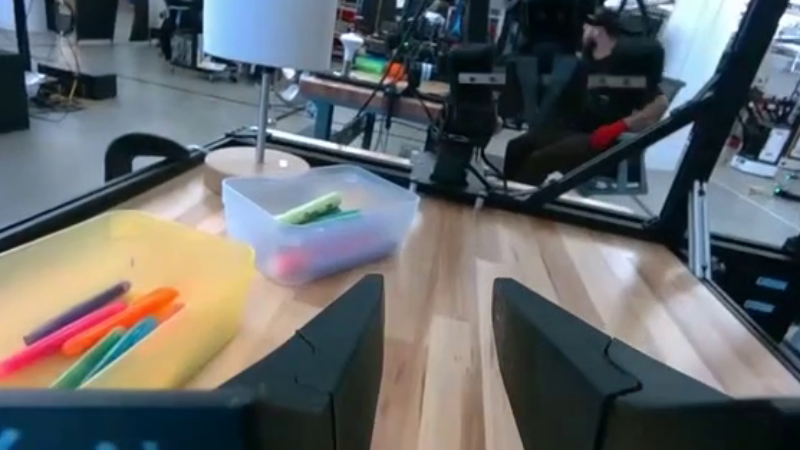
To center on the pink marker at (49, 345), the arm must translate left.
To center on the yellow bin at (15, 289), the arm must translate left.
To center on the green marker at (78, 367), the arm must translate left.
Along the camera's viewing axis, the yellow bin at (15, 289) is 0.296 m out.
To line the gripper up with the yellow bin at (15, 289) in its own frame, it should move 0.262 m left and 0.087 m down.
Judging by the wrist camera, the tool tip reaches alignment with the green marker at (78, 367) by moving down.
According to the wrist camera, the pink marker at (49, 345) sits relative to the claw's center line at 0.119 m down.
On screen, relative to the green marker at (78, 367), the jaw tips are higher.
